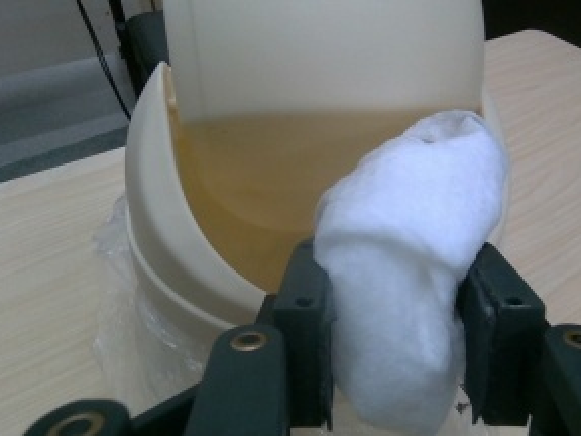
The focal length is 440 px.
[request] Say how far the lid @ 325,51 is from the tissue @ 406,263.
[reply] 6.3 cm
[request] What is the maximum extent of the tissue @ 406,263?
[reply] 6.8 cm
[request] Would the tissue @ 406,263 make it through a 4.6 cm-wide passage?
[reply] yes
